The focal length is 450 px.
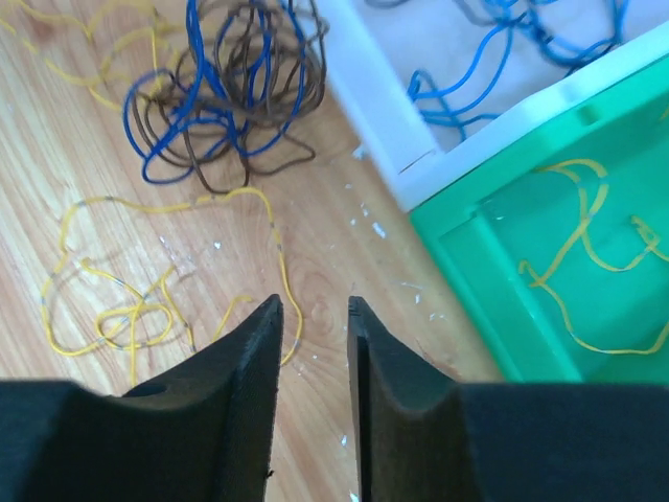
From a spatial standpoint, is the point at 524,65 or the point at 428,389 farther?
the point at 524,65

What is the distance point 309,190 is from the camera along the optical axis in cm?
22.2

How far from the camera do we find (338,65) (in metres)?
0.194

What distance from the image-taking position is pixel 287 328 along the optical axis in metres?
0.213

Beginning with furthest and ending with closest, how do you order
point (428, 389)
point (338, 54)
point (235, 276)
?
1. point (235, 276)
2. point (338, 54)
3. point (428, 389)

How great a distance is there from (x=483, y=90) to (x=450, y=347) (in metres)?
0.132

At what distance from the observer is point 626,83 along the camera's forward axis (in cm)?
15.3

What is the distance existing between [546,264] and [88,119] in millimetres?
237

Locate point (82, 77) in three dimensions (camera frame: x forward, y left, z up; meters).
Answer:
(0.223, 0.127, 0.087)

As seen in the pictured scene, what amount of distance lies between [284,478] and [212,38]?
0.218m

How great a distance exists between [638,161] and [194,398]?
0.831 feet

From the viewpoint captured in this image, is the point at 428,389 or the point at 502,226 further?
the point at 502,226

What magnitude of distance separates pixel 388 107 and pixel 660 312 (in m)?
0.169

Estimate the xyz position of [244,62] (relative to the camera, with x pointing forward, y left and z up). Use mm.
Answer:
(216, 44, 91)

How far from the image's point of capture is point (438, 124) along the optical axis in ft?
0.739

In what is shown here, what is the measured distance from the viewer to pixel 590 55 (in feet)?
0.771

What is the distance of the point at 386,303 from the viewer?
21.7 centimetres

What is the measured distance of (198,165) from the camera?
0.720 ft

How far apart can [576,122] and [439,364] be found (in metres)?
0.121

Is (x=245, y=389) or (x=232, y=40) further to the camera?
(x=232, y=40)

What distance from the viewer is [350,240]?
8.67 inches

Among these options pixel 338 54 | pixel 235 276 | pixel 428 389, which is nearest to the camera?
pixel 428 389

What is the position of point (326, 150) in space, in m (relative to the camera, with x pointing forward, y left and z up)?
(0.226, 0.004, 0.051)
